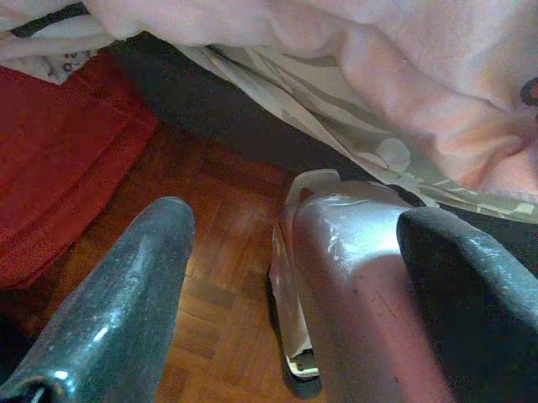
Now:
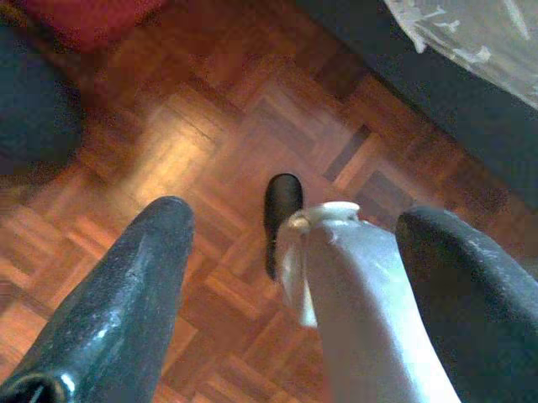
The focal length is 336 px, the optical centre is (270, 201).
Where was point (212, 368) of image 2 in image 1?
out of view
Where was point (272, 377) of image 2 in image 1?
out of view
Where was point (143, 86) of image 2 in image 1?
hidden
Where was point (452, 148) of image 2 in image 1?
hidden
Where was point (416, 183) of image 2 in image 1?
hidden
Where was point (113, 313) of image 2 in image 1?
on the gripper
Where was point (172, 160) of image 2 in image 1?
hidden
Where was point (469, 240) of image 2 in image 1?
on the gripper
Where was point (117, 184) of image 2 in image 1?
out of view
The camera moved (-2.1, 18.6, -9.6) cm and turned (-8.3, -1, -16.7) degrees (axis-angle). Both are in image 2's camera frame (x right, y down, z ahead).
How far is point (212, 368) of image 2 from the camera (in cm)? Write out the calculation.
In image 1: out of view, so can't triangulate
Estimated depth ≈ 65.4 cm
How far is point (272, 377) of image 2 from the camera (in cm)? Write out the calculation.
In image 1: out of view, so can't triangulate
Estimated depth ≈ 66.5 cm
